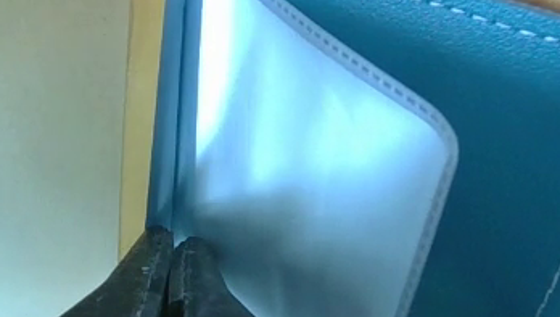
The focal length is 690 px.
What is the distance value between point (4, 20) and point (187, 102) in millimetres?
37

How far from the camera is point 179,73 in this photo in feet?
0.405

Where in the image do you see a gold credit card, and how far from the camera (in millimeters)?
(10, 148), 114 millimeters

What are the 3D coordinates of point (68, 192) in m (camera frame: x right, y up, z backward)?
(-0.039, -0.006, -0.123)

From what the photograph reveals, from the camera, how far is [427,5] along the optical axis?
0.099 meters

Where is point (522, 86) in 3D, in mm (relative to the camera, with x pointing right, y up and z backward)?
(32, 10, -95)

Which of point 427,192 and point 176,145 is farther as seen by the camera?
point 176,145

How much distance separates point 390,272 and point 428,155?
0.069 feet

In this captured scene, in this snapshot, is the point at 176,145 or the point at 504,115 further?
the point at 176,145

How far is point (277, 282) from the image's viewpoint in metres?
0.128

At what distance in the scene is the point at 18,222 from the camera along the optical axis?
4.84 inches

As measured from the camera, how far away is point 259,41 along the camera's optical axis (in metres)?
0.115

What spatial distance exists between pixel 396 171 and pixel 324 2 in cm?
2.8

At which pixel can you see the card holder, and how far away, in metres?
[525, 148], 0.098 metres

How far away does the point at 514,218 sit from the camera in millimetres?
103

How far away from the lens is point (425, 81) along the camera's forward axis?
0.103m

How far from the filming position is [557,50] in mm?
91
